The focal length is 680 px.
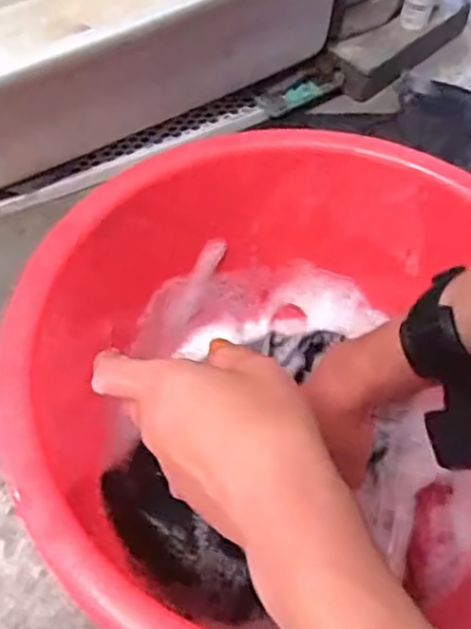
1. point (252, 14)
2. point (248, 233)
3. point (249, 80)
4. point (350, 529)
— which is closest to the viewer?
point (350, 529)

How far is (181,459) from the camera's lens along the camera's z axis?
11.17 inches

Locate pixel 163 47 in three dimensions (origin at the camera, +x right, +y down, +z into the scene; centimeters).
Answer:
(-7.9, -29.4, 71.9)

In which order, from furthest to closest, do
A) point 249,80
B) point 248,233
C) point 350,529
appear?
point 249,80
point 248,233
point 350,529

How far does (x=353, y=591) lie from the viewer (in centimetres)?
21.5

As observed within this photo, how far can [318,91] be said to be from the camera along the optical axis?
0.909m

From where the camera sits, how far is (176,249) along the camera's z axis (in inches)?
20.25

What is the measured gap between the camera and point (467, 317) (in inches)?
14.17

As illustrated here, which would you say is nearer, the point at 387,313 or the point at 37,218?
the point at 387,313

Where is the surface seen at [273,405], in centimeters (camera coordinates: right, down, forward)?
(1.5, 3.6, 27.5)

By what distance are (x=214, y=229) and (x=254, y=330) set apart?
0.442ft

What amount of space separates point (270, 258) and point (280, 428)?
0.305m

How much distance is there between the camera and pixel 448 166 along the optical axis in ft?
1.516

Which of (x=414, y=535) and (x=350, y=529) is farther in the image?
(x=414, y=535)

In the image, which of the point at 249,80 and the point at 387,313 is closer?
the point at 387,313

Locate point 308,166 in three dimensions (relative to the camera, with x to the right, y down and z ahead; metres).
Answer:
(0.051, -0.105, 0.478)

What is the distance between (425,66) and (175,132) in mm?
367

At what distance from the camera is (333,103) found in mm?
912

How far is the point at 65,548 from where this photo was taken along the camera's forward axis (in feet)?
1.058

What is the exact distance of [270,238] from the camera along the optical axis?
1.747ft

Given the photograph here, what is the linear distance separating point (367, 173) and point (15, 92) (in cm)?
39.3

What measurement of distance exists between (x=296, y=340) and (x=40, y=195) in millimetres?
394

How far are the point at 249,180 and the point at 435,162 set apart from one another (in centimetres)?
12.7
